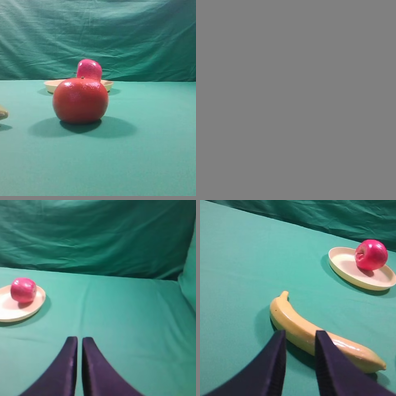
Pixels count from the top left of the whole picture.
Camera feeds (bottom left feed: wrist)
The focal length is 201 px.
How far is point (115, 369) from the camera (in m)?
0.432
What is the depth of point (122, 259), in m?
0.743
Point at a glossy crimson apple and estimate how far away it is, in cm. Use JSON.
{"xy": [23, 290], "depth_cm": 57.5}
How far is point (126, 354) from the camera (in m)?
0.462
